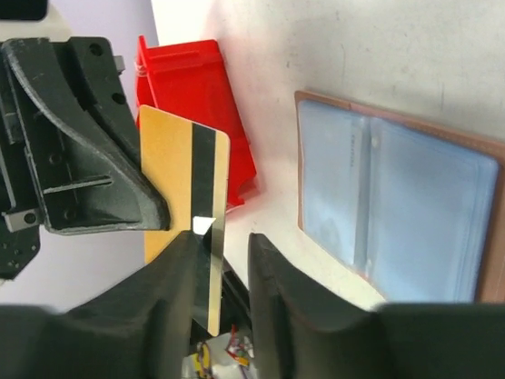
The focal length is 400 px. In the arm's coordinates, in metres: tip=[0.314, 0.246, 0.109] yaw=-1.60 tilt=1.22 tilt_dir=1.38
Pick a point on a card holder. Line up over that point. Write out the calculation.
Card holder: pixel (399, 186)
Spot straight below the gripper: (220, 238)
Error right in the picture ≈ -0.008 m (measured parallel to the ground, though from here the point appears right of the landing spot)
Error up in the picture ≈ -0.007 m (measured parallel to the ground, though from here the point appears above the landing spot)
Picture right, in the arm's axes = (cos(yaw), sin(yaw)) = (cos(-1.60), sin(-1.60)) = (-0.029, -1.000)
Picture up, in the arm's axes = (-sin(yaw), cos(yaw)) = (1.000, -0.029)
Move = error right · picture right + error up · picture up = -0.008 · (-0.029, -1.000) + (-0.007) · (1.000, -0.029) = (-0.007, 0.008) m
Goal = tip + move = (0.314, 0.246) + (-0.007, 0.008) = (0.307, 0.254) m
Length of the move = √((-0.007)² + 0.008²) = 0.011 m
Lined up already (within 0.02 m)? 0.011 < 0.02, so yes
